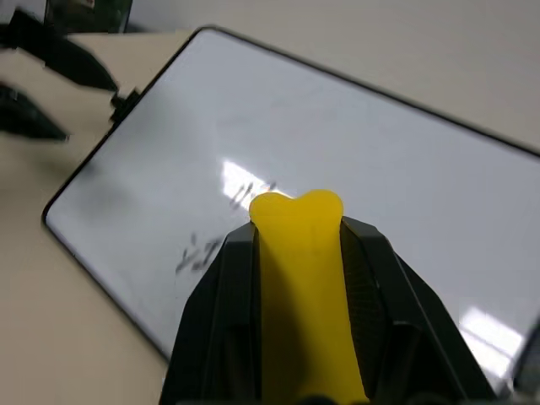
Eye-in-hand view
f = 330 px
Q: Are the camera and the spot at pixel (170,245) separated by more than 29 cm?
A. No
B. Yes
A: A
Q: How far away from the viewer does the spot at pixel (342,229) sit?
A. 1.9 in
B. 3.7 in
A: B
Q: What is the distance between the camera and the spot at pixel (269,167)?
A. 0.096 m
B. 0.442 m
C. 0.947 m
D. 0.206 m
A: D
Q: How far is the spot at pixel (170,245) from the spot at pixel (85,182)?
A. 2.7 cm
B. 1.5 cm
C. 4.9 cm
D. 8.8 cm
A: D
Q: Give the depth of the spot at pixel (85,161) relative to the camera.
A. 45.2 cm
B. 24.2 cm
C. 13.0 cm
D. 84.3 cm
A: B
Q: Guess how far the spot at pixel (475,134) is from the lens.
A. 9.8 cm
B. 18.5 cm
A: B
